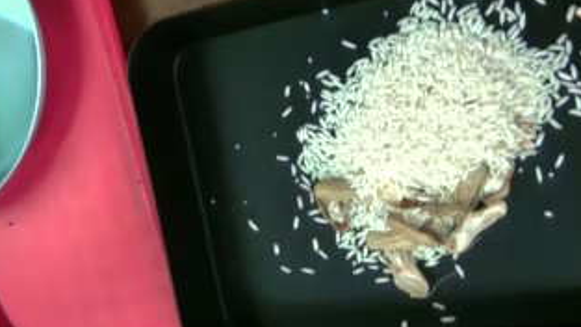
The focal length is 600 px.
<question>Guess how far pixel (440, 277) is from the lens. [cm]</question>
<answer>~31.1 centimeters</answer>
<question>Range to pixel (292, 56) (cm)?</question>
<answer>~30.5 centimeters</answer>
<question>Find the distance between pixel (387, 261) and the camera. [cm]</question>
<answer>~31.3 centimeters</answer>
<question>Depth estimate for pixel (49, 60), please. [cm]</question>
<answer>~32.3 centimeters</answer>
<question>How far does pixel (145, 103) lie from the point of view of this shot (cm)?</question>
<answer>~29.2 centimeters</answer>
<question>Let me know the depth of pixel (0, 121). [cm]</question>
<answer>~32.3 centimeters</answer>
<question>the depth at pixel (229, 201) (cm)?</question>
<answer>~32.1 centimeters</answer>
